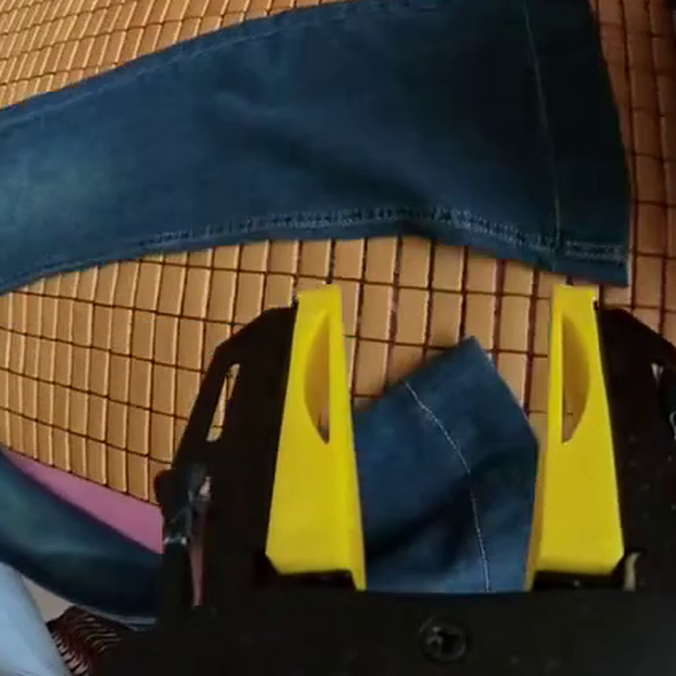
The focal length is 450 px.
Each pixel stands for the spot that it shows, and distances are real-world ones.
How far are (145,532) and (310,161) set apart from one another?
31.9 centimetres

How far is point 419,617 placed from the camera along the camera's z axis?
0.05 metres

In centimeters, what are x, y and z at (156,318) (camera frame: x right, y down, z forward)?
(-14.3, -1.3, 34.4)

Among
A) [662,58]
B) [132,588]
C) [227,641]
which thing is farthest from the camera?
[132,588]

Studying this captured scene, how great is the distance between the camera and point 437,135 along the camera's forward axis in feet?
0.93

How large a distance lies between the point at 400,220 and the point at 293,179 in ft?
0.28

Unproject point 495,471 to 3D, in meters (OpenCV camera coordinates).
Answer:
(0.100, 0.090, 0.278)

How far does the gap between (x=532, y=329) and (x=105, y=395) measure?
33.7 cm

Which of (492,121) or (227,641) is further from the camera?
(492,121)

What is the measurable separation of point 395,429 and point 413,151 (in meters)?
0.19

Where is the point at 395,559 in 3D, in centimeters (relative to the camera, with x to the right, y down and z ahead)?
(3.4, 15.4, 29.2)

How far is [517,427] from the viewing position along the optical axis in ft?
0.90

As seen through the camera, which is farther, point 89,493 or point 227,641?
point 89,493

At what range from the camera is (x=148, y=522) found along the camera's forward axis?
34.6cm

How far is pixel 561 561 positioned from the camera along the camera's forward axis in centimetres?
5.6

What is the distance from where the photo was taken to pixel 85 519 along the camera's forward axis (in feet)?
1.19

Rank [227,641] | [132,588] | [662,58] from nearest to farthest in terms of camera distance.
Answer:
[227,641] < [662,58] < [132,588]

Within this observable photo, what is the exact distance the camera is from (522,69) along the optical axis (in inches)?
10.48

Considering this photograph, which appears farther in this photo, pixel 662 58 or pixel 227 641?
pixel 662 58

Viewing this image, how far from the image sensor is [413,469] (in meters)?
0.29

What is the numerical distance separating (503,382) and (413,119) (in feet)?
0.63

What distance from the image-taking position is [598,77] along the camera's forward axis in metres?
0.25

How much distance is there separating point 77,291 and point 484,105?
365 millimetres
